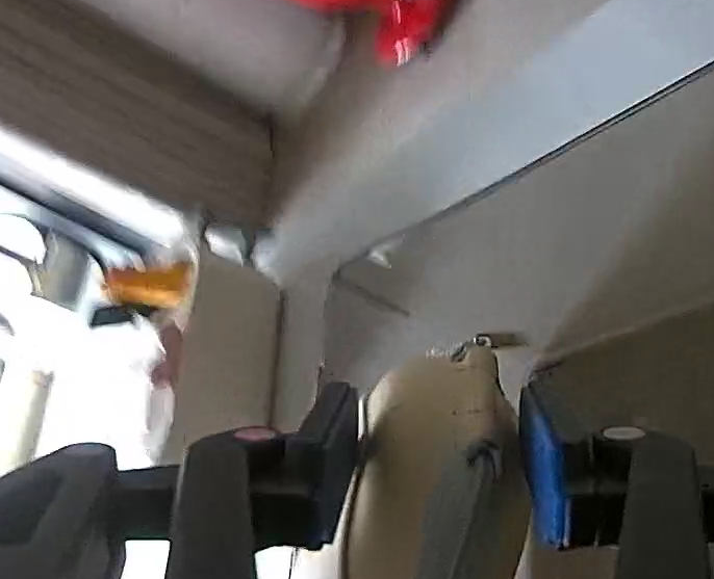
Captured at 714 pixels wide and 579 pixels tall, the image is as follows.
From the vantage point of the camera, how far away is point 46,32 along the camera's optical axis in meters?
1.661

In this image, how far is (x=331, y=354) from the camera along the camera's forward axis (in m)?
0.688

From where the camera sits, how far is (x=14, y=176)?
1696mm

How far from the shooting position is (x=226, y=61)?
1915mm

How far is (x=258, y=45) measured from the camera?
1.907m

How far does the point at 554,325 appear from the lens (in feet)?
1.626

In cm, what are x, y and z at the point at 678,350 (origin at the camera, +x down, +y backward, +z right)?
(3.6, -40.9, 17.8)

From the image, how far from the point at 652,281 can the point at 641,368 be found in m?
0.055

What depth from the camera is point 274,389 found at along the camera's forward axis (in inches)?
28.78

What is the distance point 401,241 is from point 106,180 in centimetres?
119.1

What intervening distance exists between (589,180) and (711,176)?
10.0cm

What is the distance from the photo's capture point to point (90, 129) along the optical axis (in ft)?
5.523

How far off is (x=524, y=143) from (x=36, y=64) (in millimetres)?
1402

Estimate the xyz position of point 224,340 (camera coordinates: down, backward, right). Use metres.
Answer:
(0.047, -0.706, -0.121)

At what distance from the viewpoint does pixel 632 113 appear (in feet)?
1.674

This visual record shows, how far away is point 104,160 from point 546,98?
132.1 centimetres

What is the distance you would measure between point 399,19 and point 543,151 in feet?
3.814

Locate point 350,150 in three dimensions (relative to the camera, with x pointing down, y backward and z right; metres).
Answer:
(-0.310, -1.726, -0.017)
